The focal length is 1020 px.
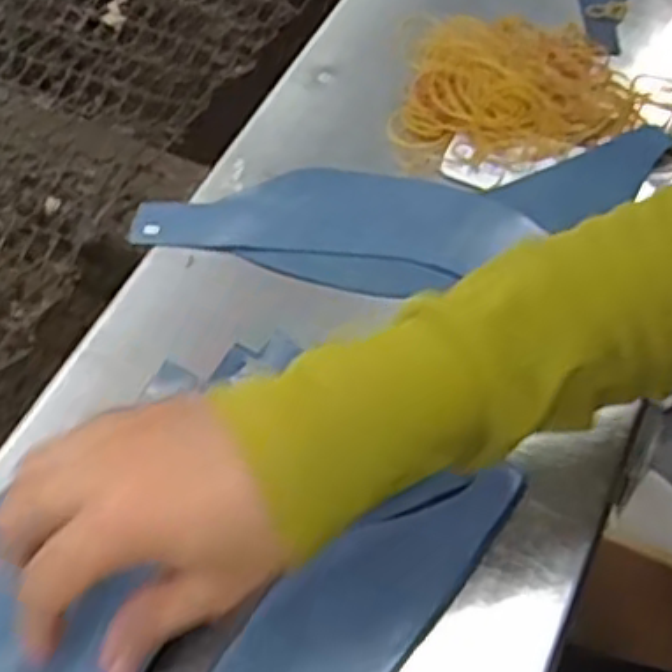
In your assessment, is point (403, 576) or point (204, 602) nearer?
point (204, 602)

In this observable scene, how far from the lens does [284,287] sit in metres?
0.530

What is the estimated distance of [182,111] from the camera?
2.066 ft

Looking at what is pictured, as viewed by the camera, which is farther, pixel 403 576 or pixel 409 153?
pixel 409 153

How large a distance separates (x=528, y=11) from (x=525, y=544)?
0.389 metres

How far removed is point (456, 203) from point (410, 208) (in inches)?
1.06

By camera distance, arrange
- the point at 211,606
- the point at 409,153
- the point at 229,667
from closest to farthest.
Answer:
the point at 211,606
the point at 229,667
the point at 409,153

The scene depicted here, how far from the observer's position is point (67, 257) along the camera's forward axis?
57.2cm

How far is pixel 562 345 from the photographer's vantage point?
1.159 ft

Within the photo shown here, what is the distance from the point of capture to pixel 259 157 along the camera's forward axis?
0.584 m

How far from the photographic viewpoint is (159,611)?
1.129ft

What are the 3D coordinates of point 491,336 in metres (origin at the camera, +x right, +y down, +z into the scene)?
(0.052, 0.000, 0.346)

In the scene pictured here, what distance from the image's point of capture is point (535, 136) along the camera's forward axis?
0.590 m

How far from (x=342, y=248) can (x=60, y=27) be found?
290mm

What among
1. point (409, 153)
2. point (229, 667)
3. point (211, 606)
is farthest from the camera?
point (409, 153)

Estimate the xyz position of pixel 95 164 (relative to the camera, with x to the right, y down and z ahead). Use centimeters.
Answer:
(-14.7, -10.5, 61.4)

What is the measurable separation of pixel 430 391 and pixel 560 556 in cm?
15.6

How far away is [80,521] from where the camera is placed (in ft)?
1.074

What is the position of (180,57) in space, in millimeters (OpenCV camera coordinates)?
(-104, -187, 670)

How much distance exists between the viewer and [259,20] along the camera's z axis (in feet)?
2.271

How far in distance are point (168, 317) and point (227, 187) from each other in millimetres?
99

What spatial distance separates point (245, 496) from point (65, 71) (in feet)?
1.411
